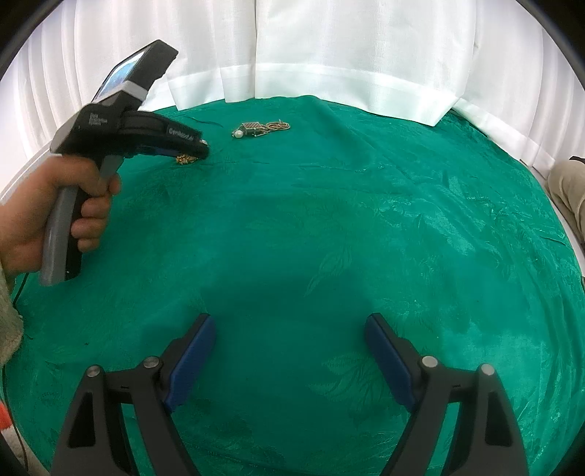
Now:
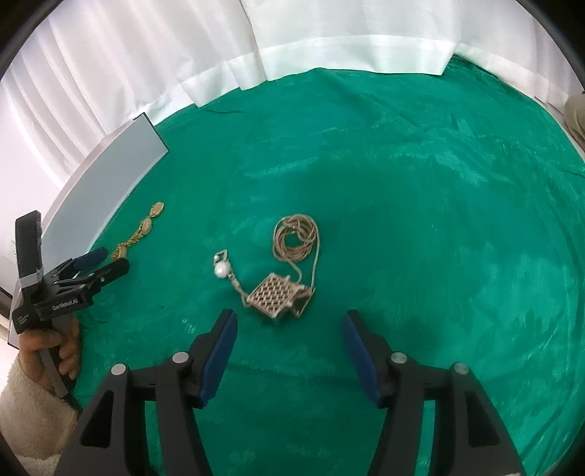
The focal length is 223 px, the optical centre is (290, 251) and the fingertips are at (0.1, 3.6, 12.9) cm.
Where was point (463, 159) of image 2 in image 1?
[452, 223]
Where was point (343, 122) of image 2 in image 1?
[326, 158]
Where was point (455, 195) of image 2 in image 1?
[442, 264]
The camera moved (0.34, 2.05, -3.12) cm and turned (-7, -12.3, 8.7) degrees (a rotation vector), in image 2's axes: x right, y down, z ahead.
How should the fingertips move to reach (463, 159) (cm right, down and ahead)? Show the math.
Same point in image 1: (452, 223)
Lens distortion: too large to triangulate
Depth by eye ≈ 15.0 cm
Right of the camera ≈ 16.3 cm
Down from the camera ≈ -8.7 cm
Offset = (right, down, depth) − fingertips = (16.3, -8.7, 15.0) − (0.1, 3.6, 12.9) = (16.2, -12.3, 2.1) cm
Between the fingers? no
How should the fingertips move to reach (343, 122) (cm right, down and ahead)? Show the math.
Same point in image 1: (326, 158)
Lens distortion: too large to triangulate
Depth by eye ≈ 22.4 cm
Right of the camera ≈ 6.1 cm
Down from the camera ≈ -15.1 cm
Offset = (right, down, depth) − fingertips = (6.1, -15.1, 22.4) − (0.1, 3.6, 12.9) = (6.0, -18.7, 9.5) cm
Between the fingers? no
